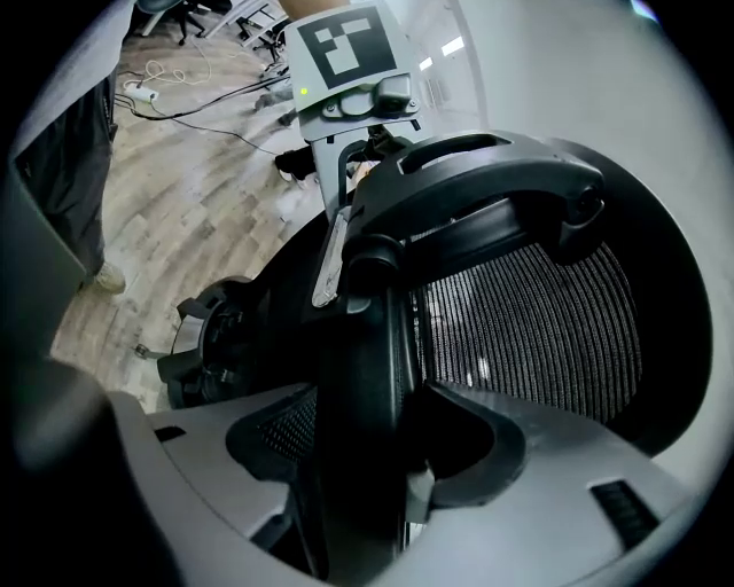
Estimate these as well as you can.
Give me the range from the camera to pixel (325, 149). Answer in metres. ~0.133 metres
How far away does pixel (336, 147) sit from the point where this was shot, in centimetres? ~13.2 centimetres
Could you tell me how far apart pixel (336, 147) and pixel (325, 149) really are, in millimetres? ~11 millimetres
